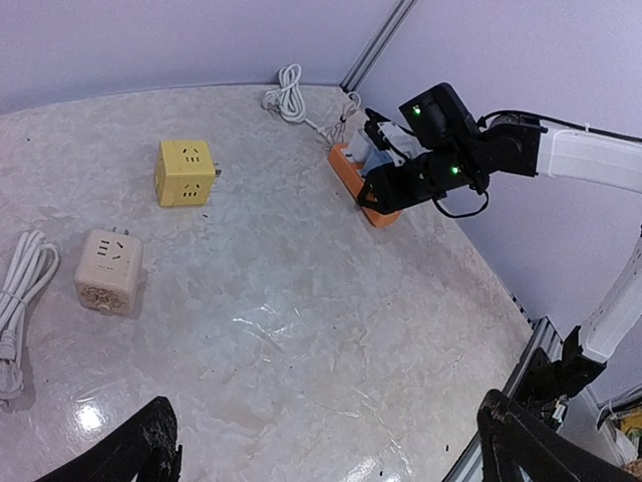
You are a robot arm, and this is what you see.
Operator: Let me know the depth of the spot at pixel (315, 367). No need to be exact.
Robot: About 37 centimeters
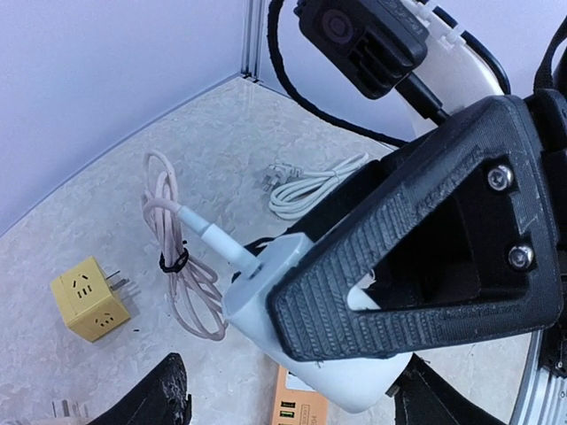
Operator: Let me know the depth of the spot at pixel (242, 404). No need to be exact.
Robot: About 27 centimeters
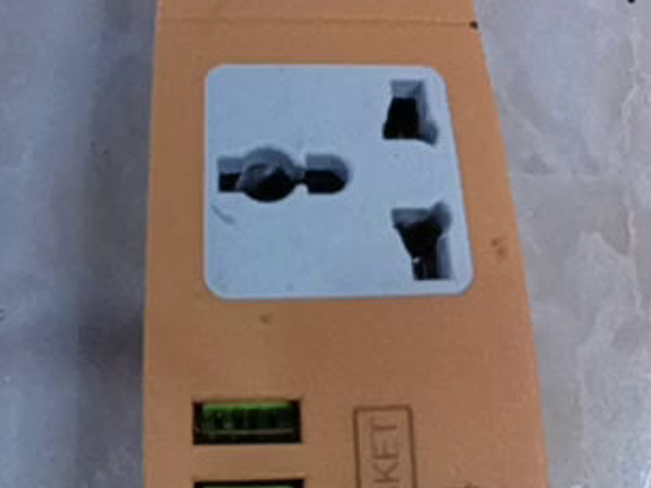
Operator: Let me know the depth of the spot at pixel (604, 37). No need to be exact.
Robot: About 15 centimeters
